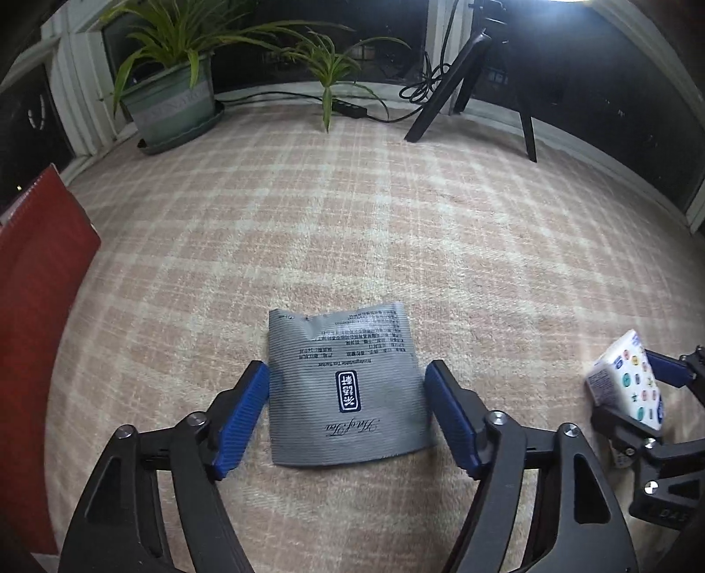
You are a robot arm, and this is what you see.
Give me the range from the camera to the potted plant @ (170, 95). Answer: About 21.7 centimeters.
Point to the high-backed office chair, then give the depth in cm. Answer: Can't see any high-backed office chair.
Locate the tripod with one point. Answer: (449, 84)
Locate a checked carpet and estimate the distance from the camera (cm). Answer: (353, 229), 17.5 centimeters
